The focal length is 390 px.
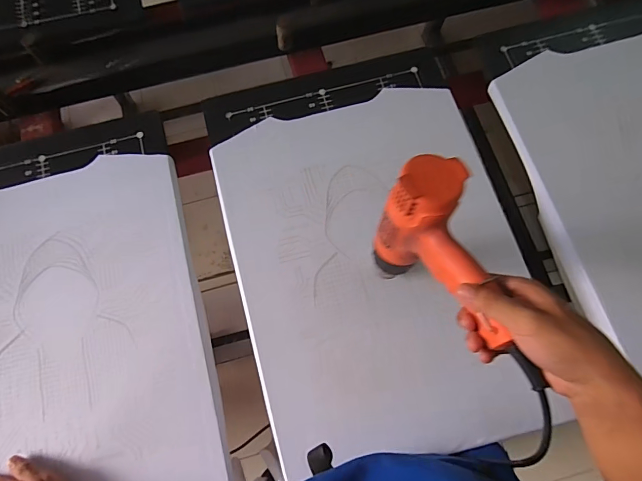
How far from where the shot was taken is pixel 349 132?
65.2cm

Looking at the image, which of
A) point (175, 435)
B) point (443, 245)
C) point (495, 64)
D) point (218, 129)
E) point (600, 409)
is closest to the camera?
point (600, 409)

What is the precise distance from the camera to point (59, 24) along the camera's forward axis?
63.9cm

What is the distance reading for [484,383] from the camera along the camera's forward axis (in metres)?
0.533

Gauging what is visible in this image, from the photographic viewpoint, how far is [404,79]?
673 millimetres

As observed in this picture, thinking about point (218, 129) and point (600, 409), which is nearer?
point (600, 409)

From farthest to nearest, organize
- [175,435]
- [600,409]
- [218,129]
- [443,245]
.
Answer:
1. [218,129]
2. [175,435]
3. [443,245]
4. [600,409]

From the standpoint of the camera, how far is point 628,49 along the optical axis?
2.314ft

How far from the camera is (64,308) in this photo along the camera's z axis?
1.779 ft

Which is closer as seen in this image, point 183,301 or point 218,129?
point 183,301

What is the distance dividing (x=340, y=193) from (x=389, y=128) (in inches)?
5.71

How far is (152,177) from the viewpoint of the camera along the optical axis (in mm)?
597

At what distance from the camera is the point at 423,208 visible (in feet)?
1.244

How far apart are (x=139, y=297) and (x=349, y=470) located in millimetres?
364

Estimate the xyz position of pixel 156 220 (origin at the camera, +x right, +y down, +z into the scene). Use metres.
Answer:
(-0.251, -0.031, 0.581)

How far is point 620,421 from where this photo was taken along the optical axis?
30.3 centimetres

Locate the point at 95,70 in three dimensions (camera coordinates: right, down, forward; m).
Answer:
(-0.401, -0.302, 0.667)

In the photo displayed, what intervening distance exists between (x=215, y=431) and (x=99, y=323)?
222 millimetres

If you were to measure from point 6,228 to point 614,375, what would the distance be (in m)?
0.743

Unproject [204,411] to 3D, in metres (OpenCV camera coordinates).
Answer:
(-0.156, 0.227, 0.515)

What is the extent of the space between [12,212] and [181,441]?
42.8cm

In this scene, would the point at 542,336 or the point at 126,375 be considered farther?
the point at 126,375

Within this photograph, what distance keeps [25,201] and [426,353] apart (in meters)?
0.637
